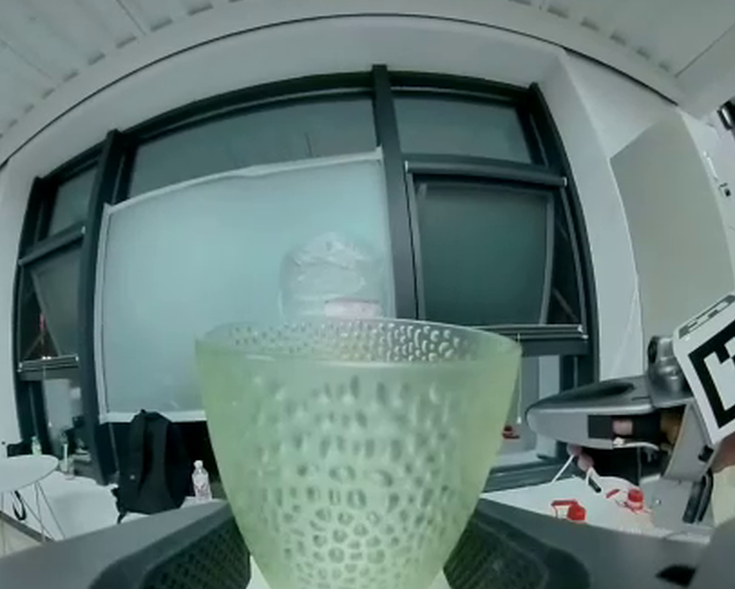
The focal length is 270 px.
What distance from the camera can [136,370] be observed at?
3.614 feet

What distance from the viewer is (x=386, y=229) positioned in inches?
50.68

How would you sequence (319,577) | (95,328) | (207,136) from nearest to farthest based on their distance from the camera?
1. (319,577)
2. (95,328)
3. (207,136)

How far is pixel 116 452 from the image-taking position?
997 mm

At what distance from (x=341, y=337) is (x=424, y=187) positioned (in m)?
1.329

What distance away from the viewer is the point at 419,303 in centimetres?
112.8

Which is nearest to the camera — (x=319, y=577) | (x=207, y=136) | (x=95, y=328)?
(x=319, y=577)

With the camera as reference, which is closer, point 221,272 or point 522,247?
point 221,272

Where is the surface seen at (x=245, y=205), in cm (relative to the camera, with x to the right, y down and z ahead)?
(-58.9, -45.9, 129.7)

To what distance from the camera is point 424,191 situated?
1305 mm

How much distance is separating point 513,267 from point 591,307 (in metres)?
0.429

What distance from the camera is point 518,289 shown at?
1379 mm

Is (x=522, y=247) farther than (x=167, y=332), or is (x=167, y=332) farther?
(x=522, y=247)

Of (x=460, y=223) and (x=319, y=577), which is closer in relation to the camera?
(x=319, y=577)

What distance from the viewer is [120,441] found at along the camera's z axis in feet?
3.340

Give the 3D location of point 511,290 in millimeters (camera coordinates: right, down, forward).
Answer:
(745, -41, 1371)

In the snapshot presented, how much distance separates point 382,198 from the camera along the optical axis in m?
1.323

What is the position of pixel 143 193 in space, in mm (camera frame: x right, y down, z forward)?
(-1283, -673, 1343)

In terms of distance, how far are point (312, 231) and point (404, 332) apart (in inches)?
48.60

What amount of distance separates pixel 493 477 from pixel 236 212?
179.1 cm

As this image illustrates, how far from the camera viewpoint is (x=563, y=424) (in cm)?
18.1

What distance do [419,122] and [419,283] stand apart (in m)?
1.011

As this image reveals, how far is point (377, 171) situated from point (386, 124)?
0.238 metres
